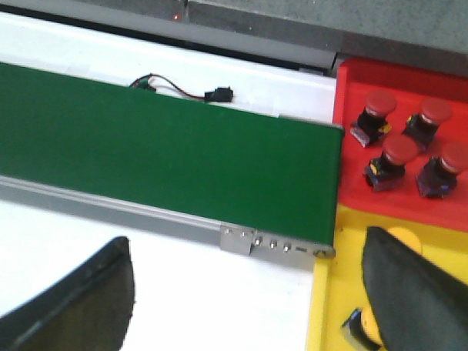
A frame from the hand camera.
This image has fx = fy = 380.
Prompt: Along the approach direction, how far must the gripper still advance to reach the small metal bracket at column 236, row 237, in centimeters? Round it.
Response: ~24 centimeters

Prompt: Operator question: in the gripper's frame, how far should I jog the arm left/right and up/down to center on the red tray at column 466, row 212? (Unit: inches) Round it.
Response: Right 10 inches, down 6 inches

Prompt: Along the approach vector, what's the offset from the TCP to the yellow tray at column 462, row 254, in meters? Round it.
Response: ~0.27 meters

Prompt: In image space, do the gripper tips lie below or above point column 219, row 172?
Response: Below

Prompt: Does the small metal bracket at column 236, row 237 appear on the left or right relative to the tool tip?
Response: Left

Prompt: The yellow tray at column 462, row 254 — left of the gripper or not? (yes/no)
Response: No

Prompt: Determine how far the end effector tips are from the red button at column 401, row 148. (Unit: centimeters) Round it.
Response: ~35 centimeters

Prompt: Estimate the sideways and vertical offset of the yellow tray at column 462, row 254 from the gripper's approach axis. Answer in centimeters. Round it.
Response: Right 24 centimeters, down 18 centimeters

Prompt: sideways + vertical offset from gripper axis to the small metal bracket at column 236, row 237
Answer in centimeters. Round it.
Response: Left 1 centimeter, down 14 centimeters

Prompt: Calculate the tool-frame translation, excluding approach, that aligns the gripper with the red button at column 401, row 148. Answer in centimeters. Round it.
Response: Right 17 centimeters, down 7 centimeters

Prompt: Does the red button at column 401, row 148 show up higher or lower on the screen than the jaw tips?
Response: Higher

